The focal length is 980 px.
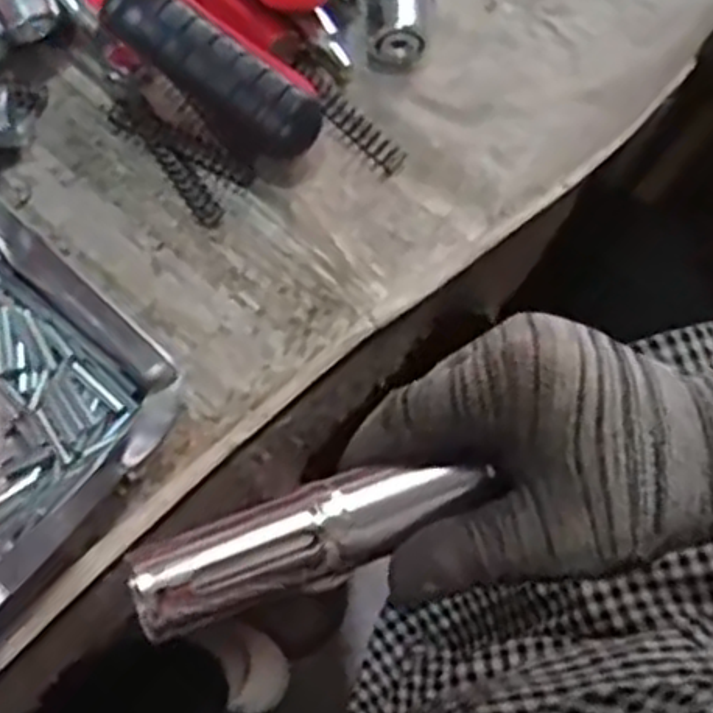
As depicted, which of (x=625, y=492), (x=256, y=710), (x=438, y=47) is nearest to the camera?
(x=625, y=492)

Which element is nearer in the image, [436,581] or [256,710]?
[436,581]

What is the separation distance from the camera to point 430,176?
1.462ft

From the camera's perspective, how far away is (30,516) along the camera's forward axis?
0.379 m

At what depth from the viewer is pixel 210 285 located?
0.429m

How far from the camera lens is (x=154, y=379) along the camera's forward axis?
378 mm

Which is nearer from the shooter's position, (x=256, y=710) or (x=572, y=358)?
(x=572, y=358)

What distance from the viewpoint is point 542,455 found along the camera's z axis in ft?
0.990

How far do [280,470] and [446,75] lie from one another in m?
0.202

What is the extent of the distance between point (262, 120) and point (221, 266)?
0.219 feet

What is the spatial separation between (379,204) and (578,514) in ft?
0.632

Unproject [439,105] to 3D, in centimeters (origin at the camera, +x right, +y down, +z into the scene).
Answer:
(3.9, -11.8, 46.0)

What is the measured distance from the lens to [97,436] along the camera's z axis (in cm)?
39.2

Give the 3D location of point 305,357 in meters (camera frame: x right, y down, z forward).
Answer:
(-0.021, 0.000, 0.414)

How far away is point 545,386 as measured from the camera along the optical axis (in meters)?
0.298

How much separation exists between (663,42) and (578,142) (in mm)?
70

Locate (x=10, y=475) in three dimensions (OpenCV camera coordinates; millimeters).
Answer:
(-139, 48, 390)

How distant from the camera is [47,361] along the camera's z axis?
0.402 m

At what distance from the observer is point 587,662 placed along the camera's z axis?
0.468m

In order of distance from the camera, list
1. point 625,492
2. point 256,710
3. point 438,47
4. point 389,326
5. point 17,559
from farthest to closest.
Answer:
point 256,710
point 438,47
point 389,326
point 17,559
point 625,492

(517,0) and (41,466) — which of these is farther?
(517,0)

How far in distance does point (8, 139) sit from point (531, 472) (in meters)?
0.294

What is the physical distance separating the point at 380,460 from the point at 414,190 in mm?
167
